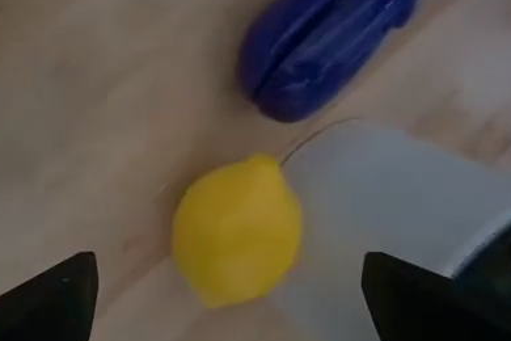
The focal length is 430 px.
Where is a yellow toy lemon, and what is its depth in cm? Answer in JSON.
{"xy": [236, 238], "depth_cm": 13.5}
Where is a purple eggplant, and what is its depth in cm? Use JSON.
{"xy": [317, 33], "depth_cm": 11.6}
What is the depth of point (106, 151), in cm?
13.5
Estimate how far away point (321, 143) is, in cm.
17.4
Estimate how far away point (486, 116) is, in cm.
24.6
